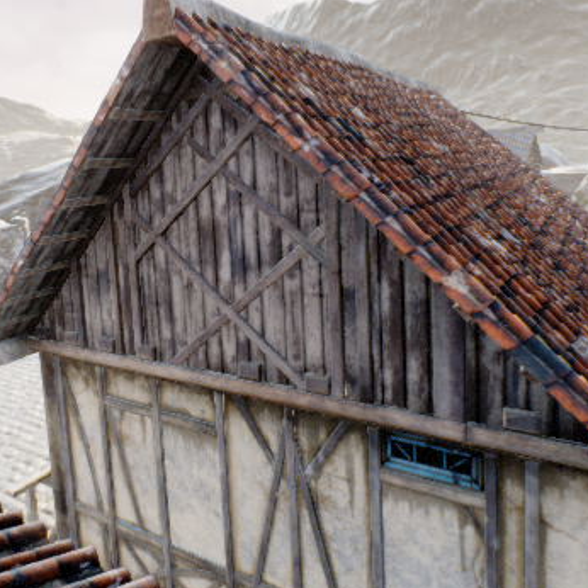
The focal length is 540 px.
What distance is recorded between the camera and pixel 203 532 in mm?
5549

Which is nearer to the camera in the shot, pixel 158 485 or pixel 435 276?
pixel 435 276

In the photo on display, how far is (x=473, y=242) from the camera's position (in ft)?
12.1

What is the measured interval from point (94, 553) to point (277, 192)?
260 cm

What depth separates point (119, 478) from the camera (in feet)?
19.6

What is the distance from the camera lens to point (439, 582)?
452 cm

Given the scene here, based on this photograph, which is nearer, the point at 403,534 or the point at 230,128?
the point at 230,128

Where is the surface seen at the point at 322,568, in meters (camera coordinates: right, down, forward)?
(0.18, 2.27, 4.99)

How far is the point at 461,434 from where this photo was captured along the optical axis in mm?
3855

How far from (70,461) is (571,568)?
4870mm

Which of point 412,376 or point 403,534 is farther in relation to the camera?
point 403,534

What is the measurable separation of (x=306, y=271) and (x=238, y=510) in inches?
99.6

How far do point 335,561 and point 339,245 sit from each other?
271 centimetres

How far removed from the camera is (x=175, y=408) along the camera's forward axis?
5.36 meters

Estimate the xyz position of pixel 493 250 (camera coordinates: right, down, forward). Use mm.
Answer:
(1272, -313, 3835)

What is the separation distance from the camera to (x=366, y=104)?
5035 millimetres

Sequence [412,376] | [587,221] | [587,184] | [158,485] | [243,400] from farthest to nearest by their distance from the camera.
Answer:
1. [587,184]
2. [587,221]
3. [158,485]
4. [243,400]
5. [412,376]

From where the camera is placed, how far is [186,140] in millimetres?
4312

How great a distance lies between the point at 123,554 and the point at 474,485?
4.04 m

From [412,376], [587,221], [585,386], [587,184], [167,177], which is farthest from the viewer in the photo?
[587,184]

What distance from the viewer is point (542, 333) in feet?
10.2

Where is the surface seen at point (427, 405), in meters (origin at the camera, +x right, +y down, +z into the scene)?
(0.85, 0.71, 3.96)

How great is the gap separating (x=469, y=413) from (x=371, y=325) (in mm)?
805
